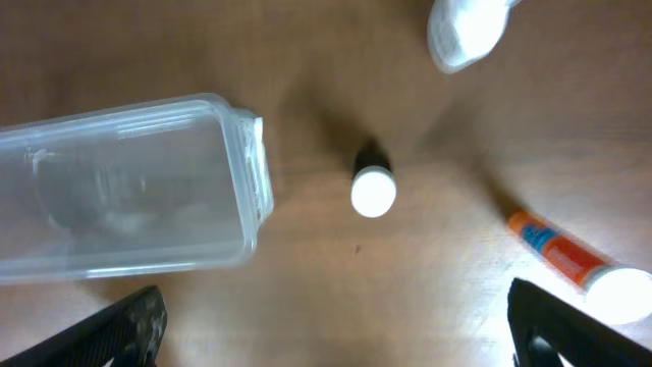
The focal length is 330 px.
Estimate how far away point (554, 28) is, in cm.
28.9
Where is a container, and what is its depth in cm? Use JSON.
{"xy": [137, 197], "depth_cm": 38.1}
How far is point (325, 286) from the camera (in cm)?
36.9
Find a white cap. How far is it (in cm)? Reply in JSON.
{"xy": [374, 185], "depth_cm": 22.5}
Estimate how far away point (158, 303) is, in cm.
9.2
